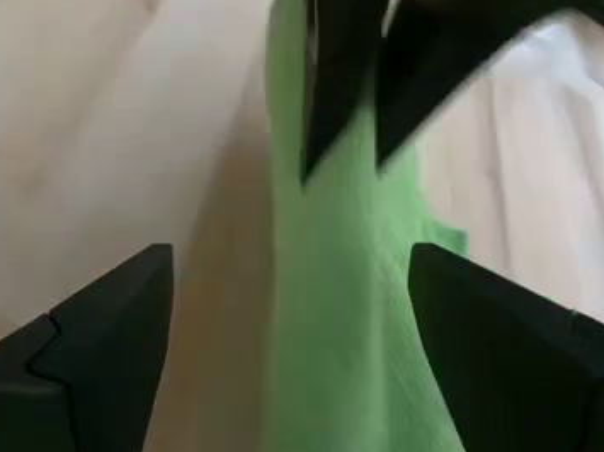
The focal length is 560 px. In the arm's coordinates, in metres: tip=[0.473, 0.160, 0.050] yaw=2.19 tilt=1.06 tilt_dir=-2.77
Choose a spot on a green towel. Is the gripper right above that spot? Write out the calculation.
Green towel: at (337, 265)
Where the gripper would land: (200, 355)
Error right in the picture ~ 0.016 m
Error up in the picture ~ 0.008 m
Picture right, in the arm's axes = (cos(yaw), sin(yaw)) = (cos(2.19), sin(2.19)) = (-0.580, 0.814)
Picture up, in the arm's axes = (-sin(yaw), cos(yaw)) = (-0.814, -0.580)
Move = error right * picture right + error up * picture up = 0.016 * (-0.580, 0.814) + 0.008 * (-0.814, -0.580) = (-0.016, 0.008) m
Target = tip + move = (0.473, 0.160) + (-0.016, 0.008) = (0.457, 0.168) m
Length of the move = sqrt((-0.016)**2 + 0.008**2) = 0.018 m
Lined up (within 0.02 m)? 0.018 < 0.02, so yes
